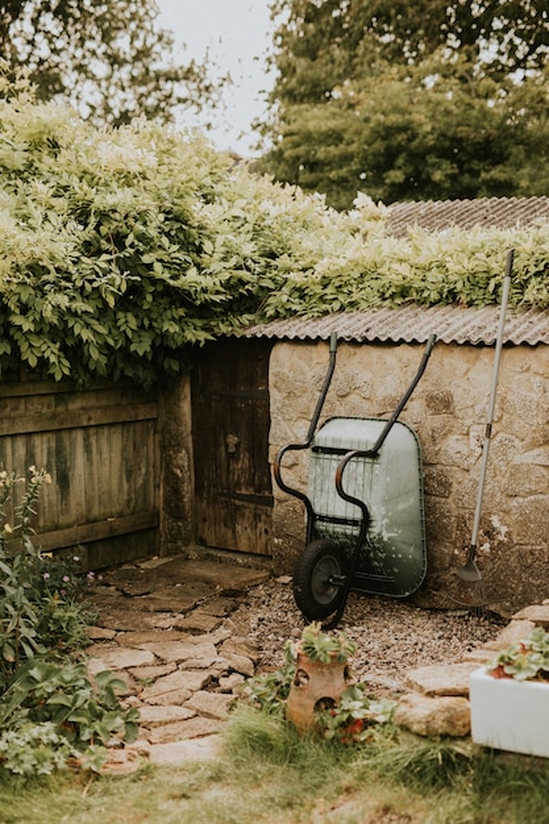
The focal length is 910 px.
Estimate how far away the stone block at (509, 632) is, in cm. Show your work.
Opposite edges: (487, 649), (529, 608)
Real span ≈ 28.0 cm
Span in pixels = √((529 - 487)² + (649 - 608)²) = 59 px
Distance from the camera = focal length · real span / span in pixels = 910 · 28.0 / 59 = 431.9 cm
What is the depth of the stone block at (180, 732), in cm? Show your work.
Opposite edges: (148, 740), (221, 721)
Real span ≈ 34.6 cm
Span in pixels = √((221 - 148)² + (740 - 721)²) = 75 px
Distance from the camera = focal length · real span / span in pixels = 910 · 34.6 / 75 = 419.8 cm
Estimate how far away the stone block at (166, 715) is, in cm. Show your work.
Opposite edges: (139, 715), (195, 715)
Real span ≈ 26.8 cm
Span in pixels = 195 - 139 = 56 px
Distance from the camera = focal length · real span / span in pixels = 910 · 26.8 / 56 = 435.5 cm
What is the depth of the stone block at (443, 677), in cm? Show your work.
Opposite edges: (405, 678), (469, 679)
Real span ≈ 26.3 cm
Span in pixels = √((469 - 405)² + (679 - 678)²) = 64 px
Distance from the camera = focal length · real span / span in pixels = 910 · 26.3 / 64 = 374.0 cm
